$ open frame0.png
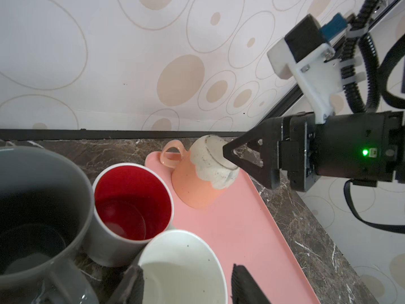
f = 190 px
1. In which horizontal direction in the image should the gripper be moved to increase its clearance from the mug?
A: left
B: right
B: right
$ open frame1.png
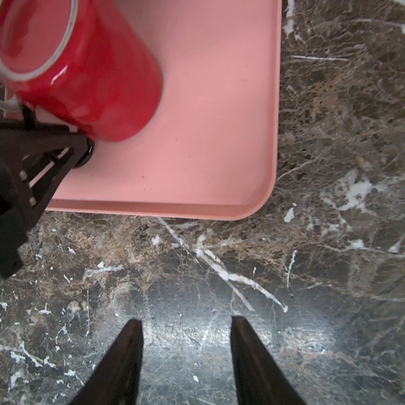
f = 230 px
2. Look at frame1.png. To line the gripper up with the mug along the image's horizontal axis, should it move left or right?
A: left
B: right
A: left
